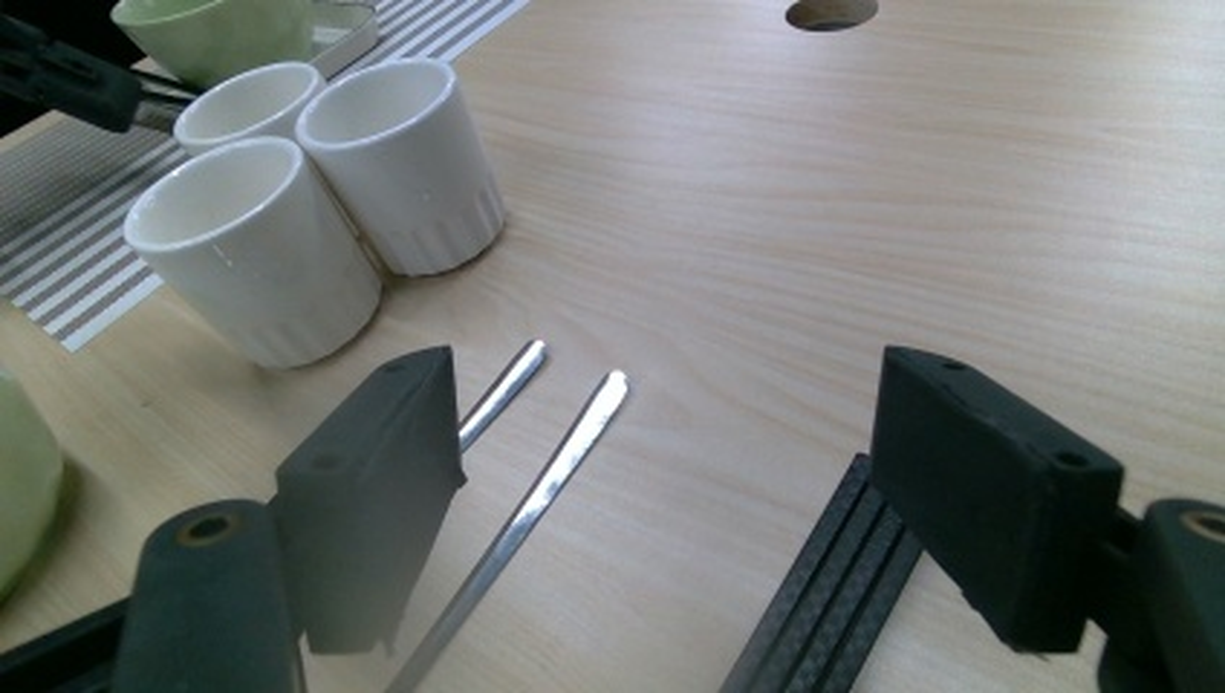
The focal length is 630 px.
In image coordinates where y increases downward, which object has the smaller y value: the white cup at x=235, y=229 or the black carbon strip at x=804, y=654?
Options: the white cup | the black carbon strip
Answer: the white cup
A pointer held at the white cup should indicate the black carbon strip. Which way in the image does it aim horizontally, right or left?
Options: right | left
Answer: right
Cropping steadily from the left border, which object starts losing pixels first: the white cup or the black carbon strip?
Options: the white cup | the black carbon strip
Answer: the white cup
